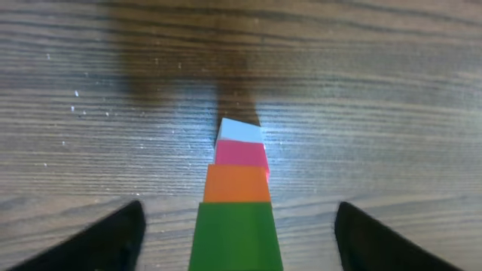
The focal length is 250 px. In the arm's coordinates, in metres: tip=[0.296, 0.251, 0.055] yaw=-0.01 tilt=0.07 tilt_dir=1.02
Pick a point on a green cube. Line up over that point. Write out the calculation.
Green cube: at (235, 243)
Spot straight below the gripper: (238, 138)
Gap right in the image ≈ -0.002 m
Gap up in the image ≈ 0.008 m, ignoring height (the point only appears below the landing spot because of the viewpoint)
Image right, in the arm's axes = (cos(yaw), sin(yaw)) = (cos(-0.01), sin(-0.01)) = (1.000, -0.010)
Image up, in the arm's axes = (-sin(yaw), cos(yaw)) = (0.010, 1.000)
Move = gap right × image right + gap up × image up = -0.002 × (1.000, -0.010) + 0.008 × (0.010, 1.000) = (-0.002, 0.008) m
Goal = tip + move = (0.296, 0.251) + (-0.002, 0.008) = (0.294, 0.259) m
Length of the move = √((-0.002)² + 0.008²) = 0.008 m
Lined up already (within 0.02 m)? 0.008 < 0.02, so yes
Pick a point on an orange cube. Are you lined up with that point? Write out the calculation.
Orange cube: at (236, 184)
Spot straight below the gripper: (238, 138)
Gap right in the image ≈ -0.002 m
Gap up in the image ≈ 0.011 m, ignoring height (the point only appears below the landing spot because of the viewpoint)
Image right, in the arm's axes = (cos(yaw), sin(yaw)) = (cos(-0.01), sin(-0.01)) = (1.000, -0.010)
Image up, in the arm's axes = (-sin(yaw), cos(yaw)) = (0.010, 1.000)
Move = gap right × image right + gap up × image up = -0.002 × (1.000, -0.010) + 0.011 × (0.010, 1.000) = (-0.002, 0.011) m
Goal = tip + move = (0.296, 0.251) + (-0.002, 0.011) = (0.294, 0.262) m
Length of the move = √((-0.002)² + 0.011²) = 0.011 m
Lined up (within 0.02 m)? 0.011 < 0.02, so yes
